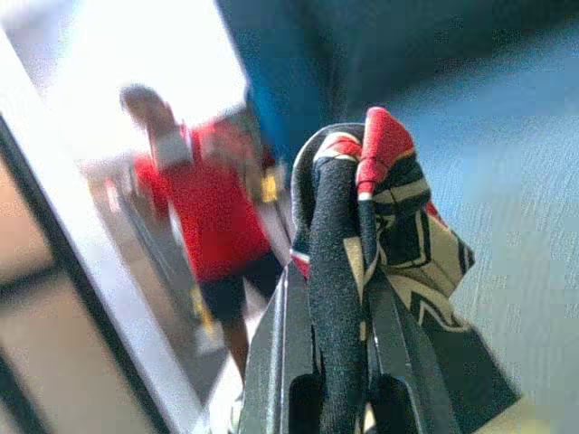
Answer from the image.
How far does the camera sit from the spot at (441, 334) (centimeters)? 10.9 cm
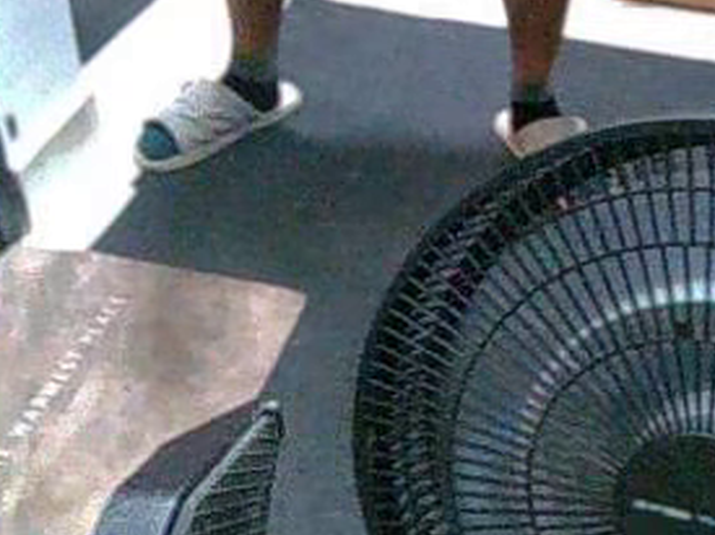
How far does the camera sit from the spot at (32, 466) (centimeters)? 105.1 cm
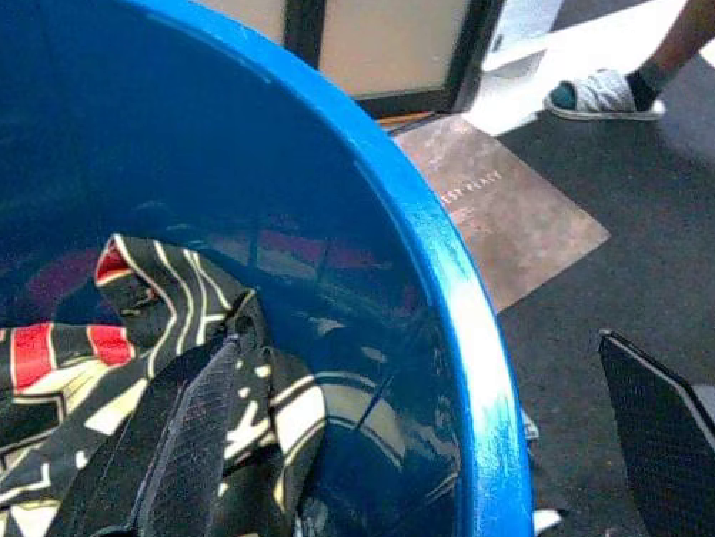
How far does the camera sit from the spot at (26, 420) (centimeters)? 26.4 cm
